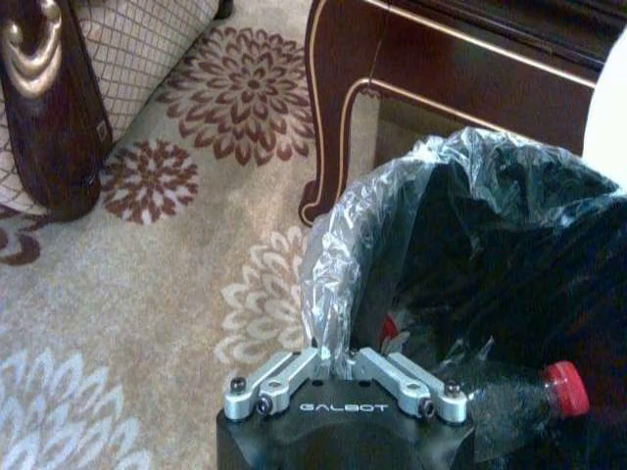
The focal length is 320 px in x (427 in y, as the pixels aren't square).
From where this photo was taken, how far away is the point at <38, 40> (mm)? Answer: 481 mm
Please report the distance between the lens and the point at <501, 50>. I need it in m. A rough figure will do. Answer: 0.48 m
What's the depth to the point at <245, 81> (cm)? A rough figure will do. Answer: 101 cm
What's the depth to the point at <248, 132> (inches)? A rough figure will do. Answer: 35 in
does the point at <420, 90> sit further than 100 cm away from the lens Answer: Nope
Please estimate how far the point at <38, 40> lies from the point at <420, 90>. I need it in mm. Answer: 600 mm
